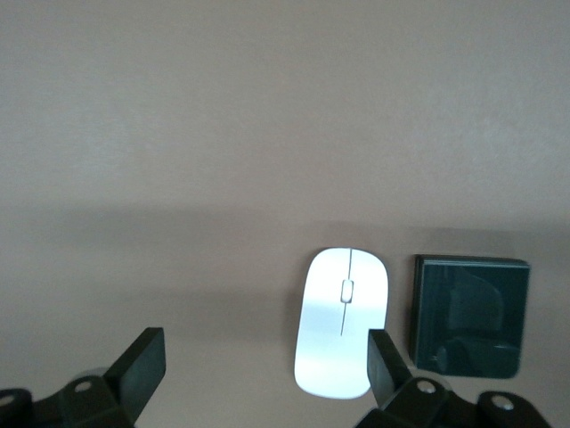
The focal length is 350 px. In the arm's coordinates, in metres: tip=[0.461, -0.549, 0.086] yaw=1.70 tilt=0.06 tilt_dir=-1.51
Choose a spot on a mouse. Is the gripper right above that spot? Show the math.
Mouse: at (345, 296)
Where the gripper would land: (281, 291)
Offset right in the picture ≈ 0.045 m
Offset up in the picture ≈ 0.004 m
Picture right, in the arm's axes = (cos(yaw), sin(yaw)) = (cos(1.70), sin(1.70)) = (-0.129, 0.992)
Picture up, in the arm's axes = (-sin(yaw), cos(yaw)) = (-0.992, -0.129)
Move = offset right * picture right + offset up * picture up = 0.045 * (-0.129, 0.992) + 0.004 * (-0.992, -0.129) = (-0.010, 0.044) m
Target = tip + move = (0.461, -0.549) + (-0.010, 0.044) = (0.451, -0.505) m
Length of the move = sqrt((-0.010)^2 + 0.044^2) = 0.045 m
Lined up (within 0.02 m)? 0.045 >= 0.02, so no
